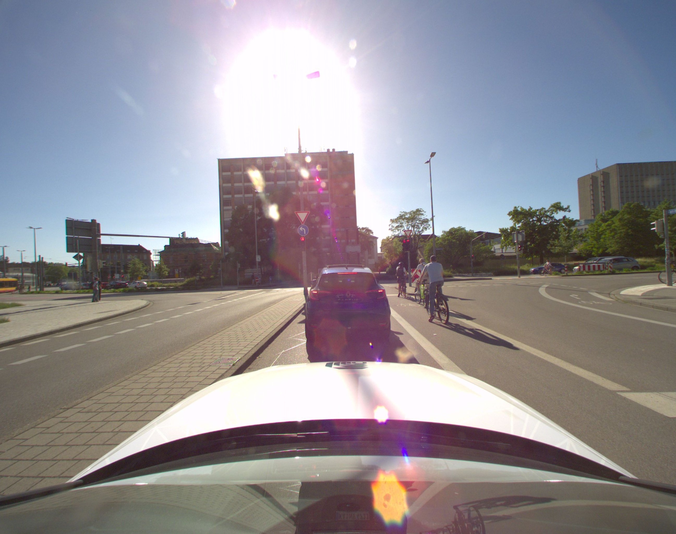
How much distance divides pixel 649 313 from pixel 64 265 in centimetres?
8651

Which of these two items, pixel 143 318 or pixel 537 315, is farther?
pixel 143 318

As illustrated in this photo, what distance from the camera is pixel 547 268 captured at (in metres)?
29.0

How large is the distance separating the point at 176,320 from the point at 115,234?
1816 cm

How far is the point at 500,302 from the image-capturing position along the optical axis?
1010 centimetres

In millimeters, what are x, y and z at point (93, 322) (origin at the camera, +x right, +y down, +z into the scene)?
(-8972, 2029, 9118)

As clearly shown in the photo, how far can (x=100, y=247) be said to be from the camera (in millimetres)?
19890

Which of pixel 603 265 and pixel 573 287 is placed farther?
pixel 603 265

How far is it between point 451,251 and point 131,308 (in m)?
42.7

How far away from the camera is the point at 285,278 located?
52.2 m

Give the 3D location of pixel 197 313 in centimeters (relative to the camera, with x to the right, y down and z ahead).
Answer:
(-569, 184, 991)

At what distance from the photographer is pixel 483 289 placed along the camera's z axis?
1455 cm

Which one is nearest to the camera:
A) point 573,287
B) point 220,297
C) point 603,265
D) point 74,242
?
point 573,287

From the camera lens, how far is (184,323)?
7785 millimetres

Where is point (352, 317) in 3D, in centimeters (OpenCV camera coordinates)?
(19, 100, 495)

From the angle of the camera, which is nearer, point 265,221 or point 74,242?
point 74,242

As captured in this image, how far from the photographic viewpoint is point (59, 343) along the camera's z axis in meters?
6.31

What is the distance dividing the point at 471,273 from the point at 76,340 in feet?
152

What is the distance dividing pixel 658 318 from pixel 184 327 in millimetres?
12725

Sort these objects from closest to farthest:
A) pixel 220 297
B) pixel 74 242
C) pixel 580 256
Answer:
pixel 220 297, pixel 74 242, pixel 580 256

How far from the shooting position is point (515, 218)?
4735 centimetres

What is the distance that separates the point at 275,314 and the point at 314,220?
48.0 m

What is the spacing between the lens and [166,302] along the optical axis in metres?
15.4
